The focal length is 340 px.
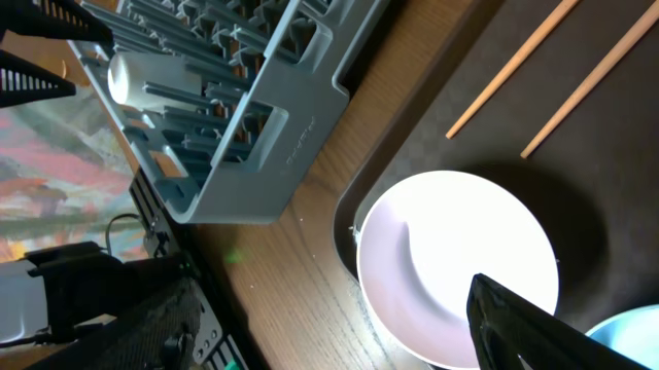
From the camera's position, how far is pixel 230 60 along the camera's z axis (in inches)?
15.76

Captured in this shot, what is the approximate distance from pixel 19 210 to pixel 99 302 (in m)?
0.72

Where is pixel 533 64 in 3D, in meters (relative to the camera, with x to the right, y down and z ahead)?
(0.137, -0.079, 0.219)

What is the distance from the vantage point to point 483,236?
0.747ft

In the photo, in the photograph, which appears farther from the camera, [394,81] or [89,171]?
[89,171]

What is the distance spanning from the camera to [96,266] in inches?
12.70

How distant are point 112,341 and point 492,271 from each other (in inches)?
8.77

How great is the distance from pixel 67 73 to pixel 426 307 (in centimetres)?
80.6

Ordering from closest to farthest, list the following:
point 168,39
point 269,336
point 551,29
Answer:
point 551,29 < point 168,39 < point 269,336

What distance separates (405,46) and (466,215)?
0.15 metres

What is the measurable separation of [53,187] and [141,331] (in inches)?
38.66

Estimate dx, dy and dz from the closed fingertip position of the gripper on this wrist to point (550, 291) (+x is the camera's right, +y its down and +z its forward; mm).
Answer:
(116, 21, 76)

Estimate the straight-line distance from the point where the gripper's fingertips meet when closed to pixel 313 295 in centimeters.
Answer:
24.0

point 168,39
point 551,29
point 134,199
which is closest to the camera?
point 551,29

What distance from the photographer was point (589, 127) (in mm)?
200

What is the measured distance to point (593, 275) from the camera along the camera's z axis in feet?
0.64

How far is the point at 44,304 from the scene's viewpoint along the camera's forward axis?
28.9 centimetres

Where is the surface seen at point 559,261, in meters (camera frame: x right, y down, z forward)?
(0.145, 0.049, 0.206)

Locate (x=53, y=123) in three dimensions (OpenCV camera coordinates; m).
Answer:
(-0.600, -0.131, 0.725)

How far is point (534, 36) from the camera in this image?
0.22 m

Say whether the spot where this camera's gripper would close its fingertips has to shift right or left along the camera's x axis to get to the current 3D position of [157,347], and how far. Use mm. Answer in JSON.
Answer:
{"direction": "left", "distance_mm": 39}

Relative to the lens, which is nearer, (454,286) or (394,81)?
(454,286)

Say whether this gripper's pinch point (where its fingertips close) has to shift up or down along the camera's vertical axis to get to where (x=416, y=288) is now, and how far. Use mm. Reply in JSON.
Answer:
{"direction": "down", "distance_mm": 45}

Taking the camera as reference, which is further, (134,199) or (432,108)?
(134,199)

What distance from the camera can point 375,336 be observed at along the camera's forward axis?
28.2cm

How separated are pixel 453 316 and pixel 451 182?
0.10 metres

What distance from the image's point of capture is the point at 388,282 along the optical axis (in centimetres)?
24.7
